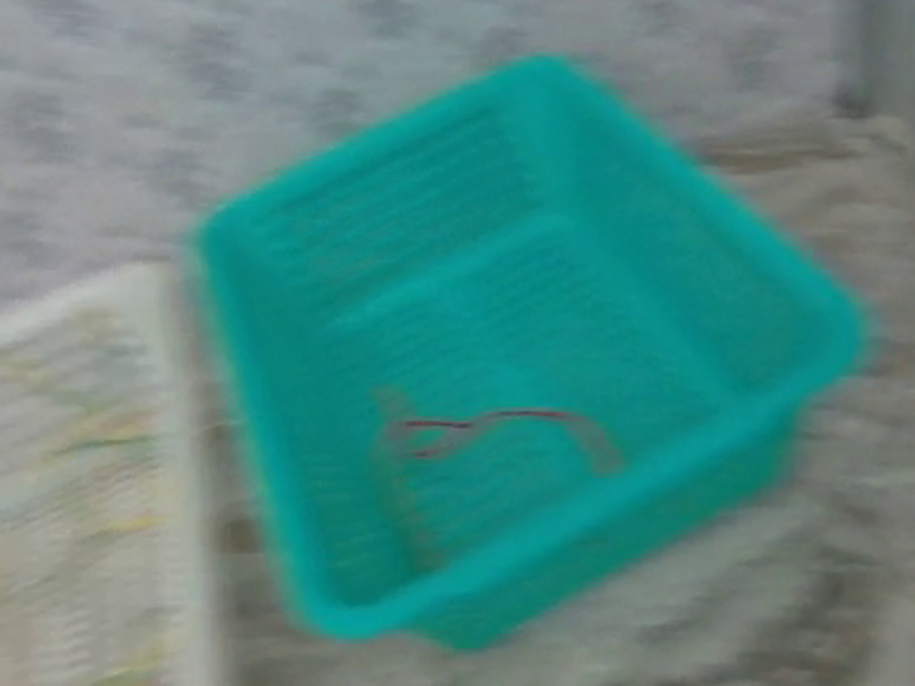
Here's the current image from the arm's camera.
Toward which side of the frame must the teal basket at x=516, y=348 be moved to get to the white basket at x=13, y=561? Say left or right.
left

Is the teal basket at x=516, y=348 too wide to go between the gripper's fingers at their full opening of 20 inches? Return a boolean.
false

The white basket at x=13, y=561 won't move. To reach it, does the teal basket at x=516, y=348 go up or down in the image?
down

